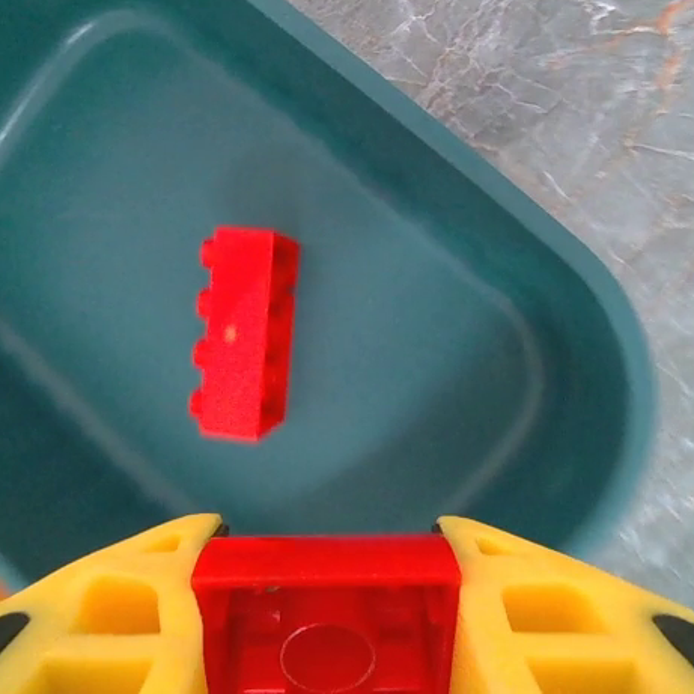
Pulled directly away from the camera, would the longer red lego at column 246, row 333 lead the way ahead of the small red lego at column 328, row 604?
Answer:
yes
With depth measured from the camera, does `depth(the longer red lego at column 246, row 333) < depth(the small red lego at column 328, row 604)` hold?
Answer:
no
